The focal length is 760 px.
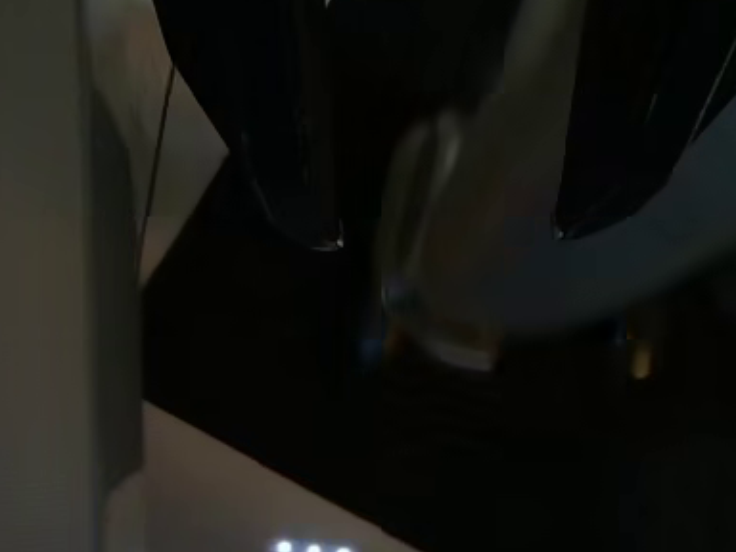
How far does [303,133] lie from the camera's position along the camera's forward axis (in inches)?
3.26

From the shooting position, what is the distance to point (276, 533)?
26.54 inches

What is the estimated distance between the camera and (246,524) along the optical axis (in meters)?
0.67

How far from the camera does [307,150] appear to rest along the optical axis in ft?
0.28

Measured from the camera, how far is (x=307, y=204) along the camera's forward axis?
9.5cm

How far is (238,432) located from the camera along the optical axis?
67.3 centimetres

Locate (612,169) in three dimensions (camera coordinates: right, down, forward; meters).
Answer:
(0.029, -0.013, 0.092)

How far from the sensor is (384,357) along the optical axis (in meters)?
0.68

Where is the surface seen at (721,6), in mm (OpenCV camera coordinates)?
(33, -25, 71)

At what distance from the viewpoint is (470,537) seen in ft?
2.21

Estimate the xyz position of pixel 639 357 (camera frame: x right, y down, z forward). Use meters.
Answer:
(0.246, 0.075, 0.681)

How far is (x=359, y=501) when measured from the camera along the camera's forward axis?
674 mm
